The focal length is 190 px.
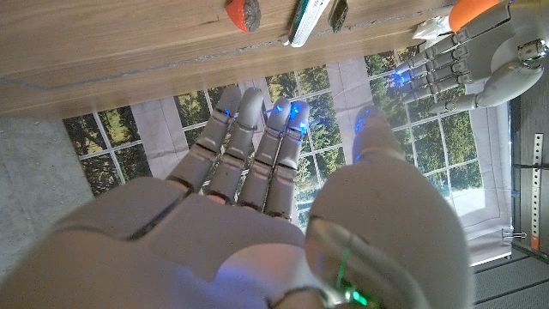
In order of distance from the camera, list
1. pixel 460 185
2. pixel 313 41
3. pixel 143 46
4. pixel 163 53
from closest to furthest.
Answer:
pixel 143 46
pixel 163 53
pixel 313 41
pixel 460 185

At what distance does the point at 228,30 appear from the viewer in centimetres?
34.2

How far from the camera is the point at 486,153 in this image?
78.1 cm

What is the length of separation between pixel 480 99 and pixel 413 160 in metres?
0.532

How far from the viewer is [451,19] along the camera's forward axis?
42.6 cm

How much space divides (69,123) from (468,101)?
1.087 m

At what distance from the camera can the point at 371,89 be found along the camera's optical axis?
72.7 centimetres

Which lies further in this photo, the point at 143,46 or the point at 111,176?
the point at 111,176

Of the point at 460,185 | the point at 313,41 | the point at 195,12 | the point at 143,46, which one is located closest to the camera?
the point at 195,12

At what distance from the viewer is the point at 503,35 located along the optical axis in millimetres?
268

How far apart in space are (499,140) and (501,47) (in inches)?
29.81

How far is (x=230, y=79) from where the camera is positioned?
24.41 inches

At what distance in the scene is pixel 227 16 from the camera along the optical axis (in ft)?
0.993

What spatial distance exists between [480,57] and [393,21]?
0.777ft

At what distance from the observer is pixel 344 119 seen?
73.2 centimetres

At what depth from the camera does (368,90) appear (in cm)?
72.7

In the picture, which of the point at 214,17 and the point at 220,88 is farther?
the point at 220,88

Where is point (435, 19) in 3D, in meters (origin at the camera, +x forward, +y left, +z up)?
(0.500, -0.410, 0.341)

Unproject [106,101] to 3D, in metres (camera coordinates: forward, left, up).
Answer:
(0.563, 0.501, 0.161)

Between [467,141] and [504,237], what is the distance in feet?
1.423

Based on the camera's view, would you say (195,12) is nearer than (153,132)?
Yes

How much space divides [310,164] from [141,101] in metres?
0.620

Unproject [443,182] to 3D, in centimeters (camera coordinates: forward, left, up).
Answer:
(78.2, -67.3, -8.0)
